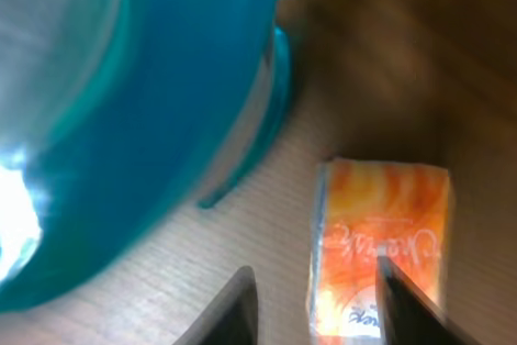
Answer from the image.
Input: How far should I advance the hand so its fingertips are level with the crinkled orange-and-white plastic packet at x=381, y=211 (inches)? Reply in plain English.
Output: Around 2.0 inches forward.
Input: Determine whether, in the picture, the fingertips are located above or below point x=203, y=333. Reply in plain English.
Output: In the picture, the fingertips are above point x=203, y=333.
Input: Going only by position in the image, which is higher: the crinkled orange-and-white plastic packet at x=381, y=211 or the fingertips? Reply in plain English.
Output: The crinkled orange-and-white plastic packet at x=381, y=211 is higher in the image.
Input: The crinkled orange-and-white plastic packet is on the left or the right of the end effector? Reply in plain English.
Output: Hmm, right.
